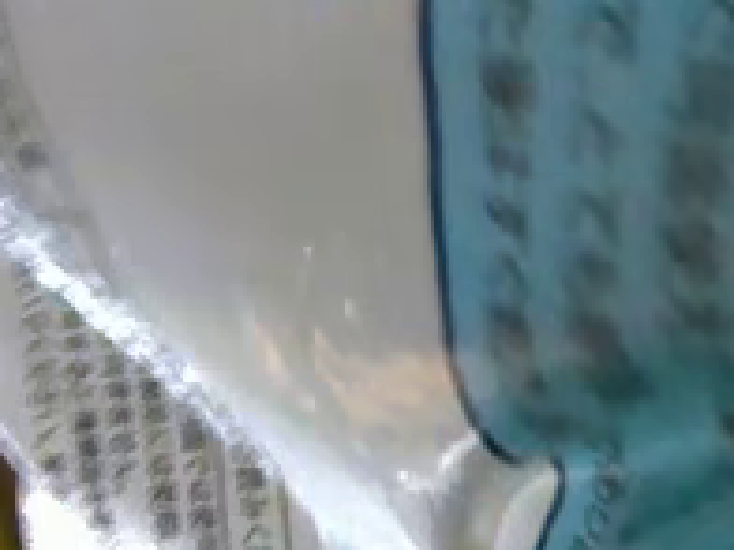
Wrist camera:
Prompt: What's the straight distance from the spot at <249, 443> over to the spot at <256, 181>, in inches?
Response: 1.2 inches

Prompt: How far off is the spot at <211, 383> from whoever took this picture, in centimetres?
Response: 14.6 centimetres

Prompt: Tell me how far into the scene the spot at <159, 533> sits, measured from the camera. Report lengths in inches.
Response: 6.0 inches

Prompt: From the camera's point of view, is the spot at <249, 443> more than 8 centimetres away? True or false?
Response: true

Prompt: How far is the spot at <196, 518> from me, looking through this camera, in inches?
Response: 5.8 inches

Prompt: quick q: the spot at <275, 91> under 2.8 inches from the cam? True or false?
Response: false

